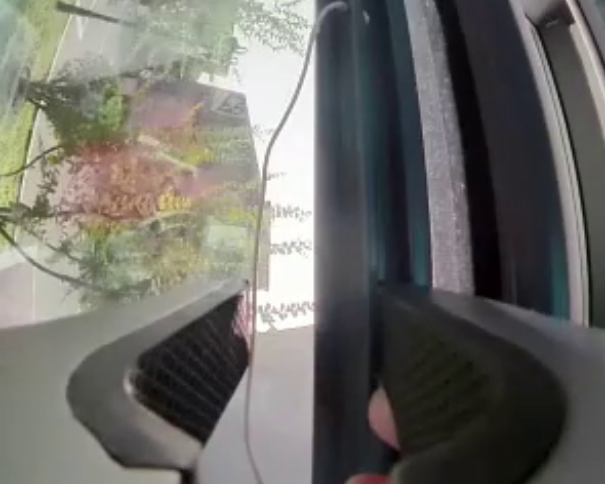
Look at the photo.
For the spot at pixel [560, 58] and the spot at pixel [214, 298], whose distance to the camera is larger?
The spot at pixel [560, 58].
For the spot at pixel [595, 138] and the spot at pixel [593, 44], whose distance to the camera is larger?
The spot at pixel [595, 138].
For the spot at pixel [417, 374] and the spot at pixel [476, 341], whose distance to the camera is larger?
The spot at pixel [417, 374].
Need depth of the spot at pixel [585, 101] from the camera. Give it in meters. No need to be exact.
0.50 metres.
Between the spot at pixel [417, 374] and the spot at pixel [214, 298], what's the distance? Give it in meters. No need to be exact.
0.06 metres.
